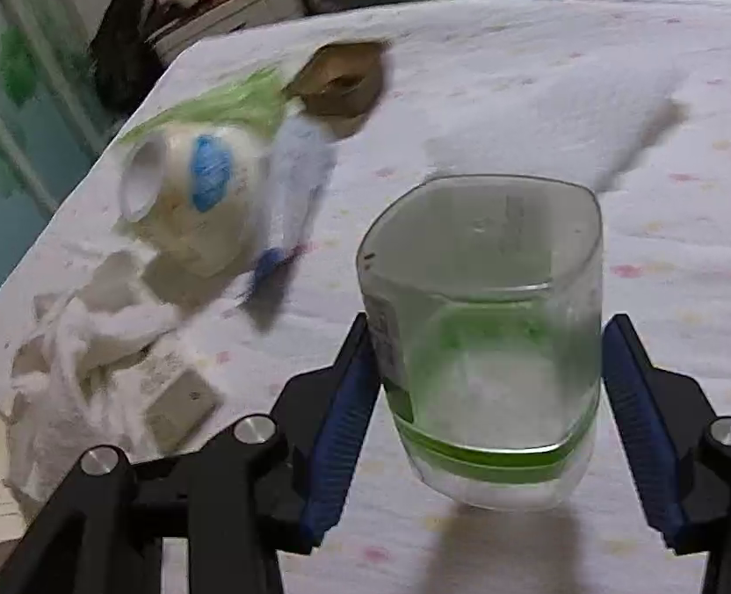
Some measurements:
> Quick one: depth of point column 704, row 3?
About 28.2 centimeters.
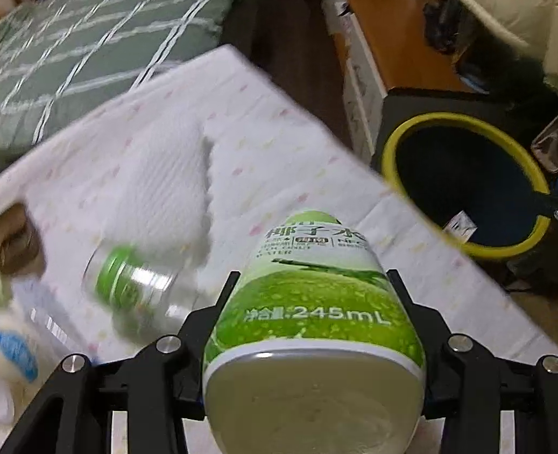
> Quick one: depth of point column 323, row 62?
About 178.8 centimeters.
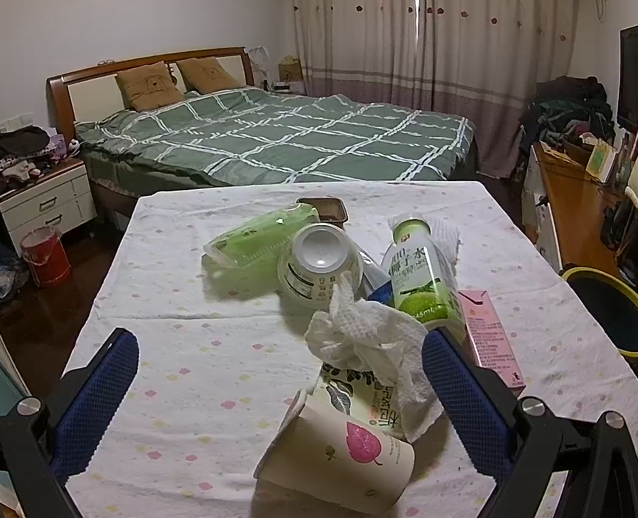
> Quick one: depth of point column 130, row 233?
About 48.4 centimeters.
